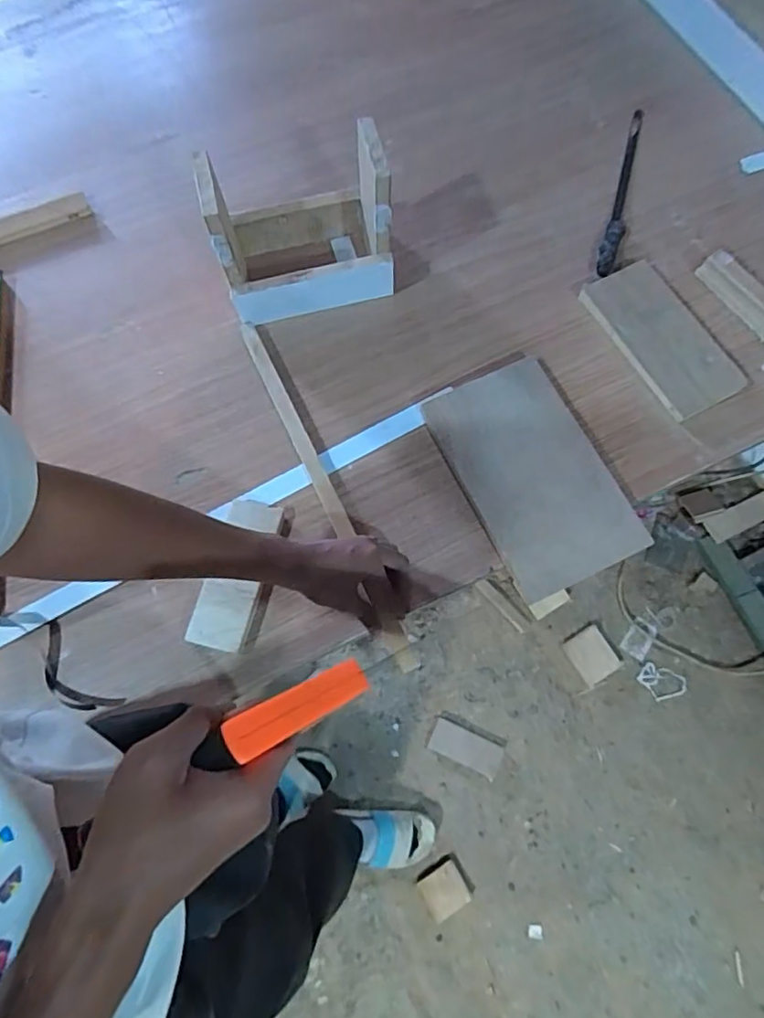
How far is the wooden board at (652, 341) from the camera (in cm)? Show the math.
Edge pixels: (612, 273), (717, 405)
Actual span ≈ 20.8 cm
Span in pixels = √((717 − 612)² + (405 − 273)²) = 169 px
Focal length ≈ 590 px
Depth = focal length × actual span ÷ span in pixels = 590 × 20.8 ÷ 169 = 72.6 cm
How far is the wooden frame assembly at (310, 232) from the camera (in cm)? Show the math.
Edge pixels: (202, 217), (391, 177)
Actual span ≈ 23.1 cm
Span in pixels = √((391 − 202)² + (217 − 177)²) = 193 px
Depth = focal length × actual span ÷ span in pixels = 590 × 23.1 ÷ 193 = 70.6 cm
